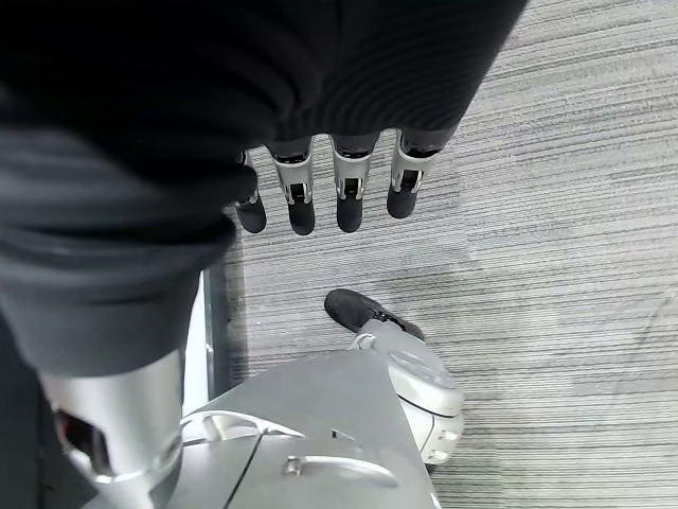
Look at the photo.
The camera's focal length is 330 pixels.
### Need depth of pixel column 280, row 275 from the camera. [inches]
24.6 inches

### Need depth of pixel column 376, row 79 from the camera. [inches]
2.4 inches

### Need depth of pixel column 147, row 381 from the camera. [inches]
2.4 inches

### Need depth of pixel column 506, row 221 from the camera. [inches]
21.7 inches

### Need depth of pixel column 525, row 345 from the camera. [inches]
21.5 inches

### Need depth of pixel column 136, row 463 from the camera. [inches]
2.6 inches

